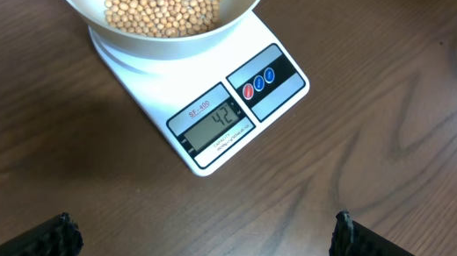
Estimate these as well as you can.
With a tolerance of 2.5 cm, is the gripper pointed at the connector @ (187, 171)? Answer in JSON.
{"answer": null}

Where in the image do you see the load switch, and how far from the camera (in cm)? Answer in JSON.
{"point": null, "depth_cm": null}

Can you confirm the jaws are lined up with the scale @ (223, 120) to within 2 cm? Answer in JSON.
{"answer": false}

